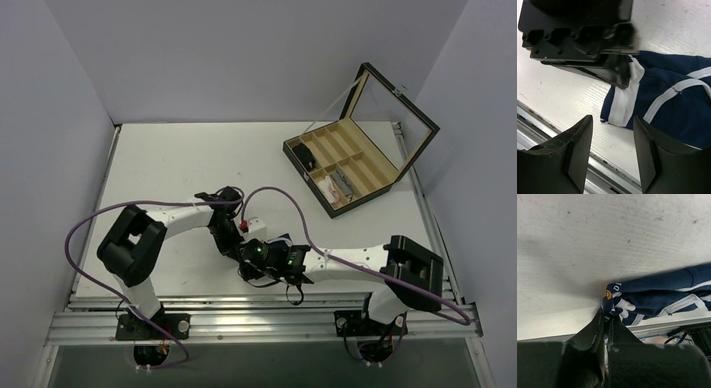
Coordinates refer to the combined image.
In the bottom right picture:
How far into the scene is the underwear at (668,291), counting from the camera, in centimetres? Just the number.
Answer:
14.5
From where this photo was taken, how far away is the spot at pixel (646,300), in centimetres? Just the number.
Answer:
13.6
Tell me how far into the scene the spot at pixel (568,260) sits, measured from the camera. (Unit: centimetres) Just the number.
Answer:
9.5
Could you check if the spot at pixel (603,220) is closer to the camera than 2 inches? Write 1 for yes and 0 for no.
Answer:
0
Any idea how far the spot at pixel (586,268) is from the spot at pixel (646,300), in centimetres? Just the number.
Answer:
6.0
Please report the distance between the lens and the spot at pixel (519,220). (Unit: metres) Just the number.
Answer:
0.067
